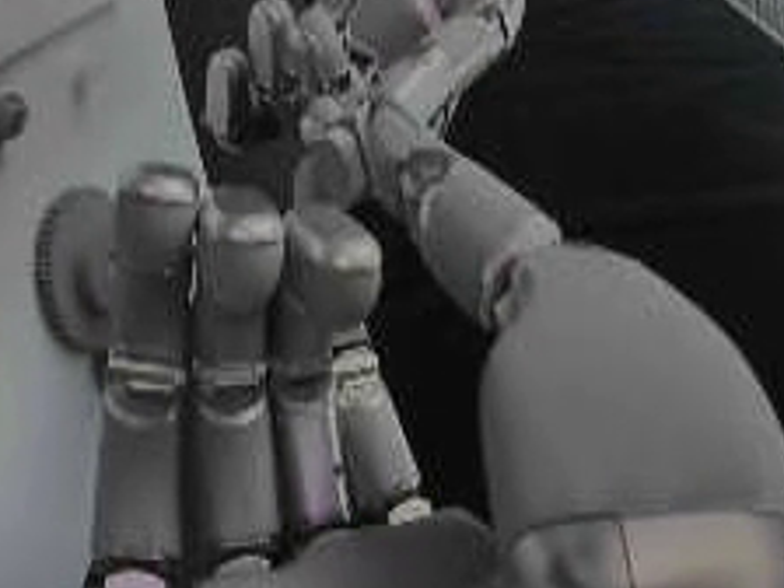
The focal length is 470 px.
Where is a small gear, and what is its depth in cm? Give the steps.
Pixel: (75, 236)
Opposite edges: (71, 348), (76, 190)
Size in pixels = sqrt((76 - 71)^2 + (348 - 190)^2) = 158 px
Actual size ≈ 5.4 cm
Distance = focal length * actual size / size in pixels = 470 * 5.4 / 158 = 16.1 cm
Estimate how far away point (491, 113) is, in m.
1.496
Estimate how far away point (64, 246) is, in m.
0.161
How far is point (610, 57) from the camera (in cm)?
174.3
